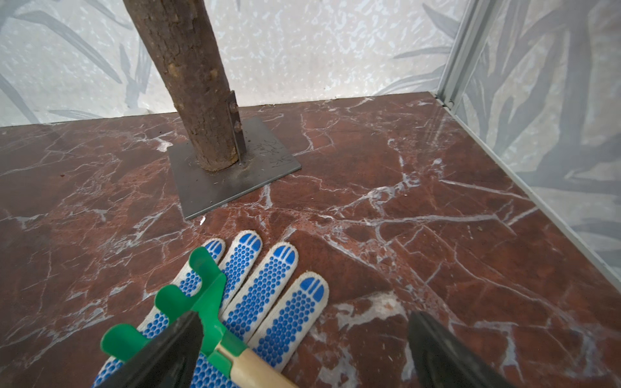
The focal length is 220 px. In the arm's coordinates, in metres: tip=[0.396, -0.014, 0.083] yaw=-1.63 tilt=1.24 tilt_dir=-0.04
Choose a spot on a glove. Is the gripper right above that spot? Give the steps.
Glove: pixel (268, 285)
Going straight down, the gripper lands at: (312, 358)
Offset right in the image: about -0.034 m
Offset up in the image: about 0.045 m
Image right, in the arm's axes = (cos(yaw), sin(yaw)) = (cos(-1.63), sin(-1.63)) = (-0.059, -0.998)
Image up, in the arm's axes = (-sin(yaw), cos(yaw)) = (0.998, -0.059)
Move = offset right * image right + offset up * image up = -0.034 * (-0.059, -0.998) + 0.045 * (0.998, -0.059) = (0.047, 0.031) m
Target = tip + move = (0.396, -0.014) + (0.047, 0.031) = (0.443, 0.017) m
Length of the move = sqrt(0.047^2 + 0.031^2) = 0.056 m
Lined up (within 0.02 m)? 0.056 >= 0.02, so no
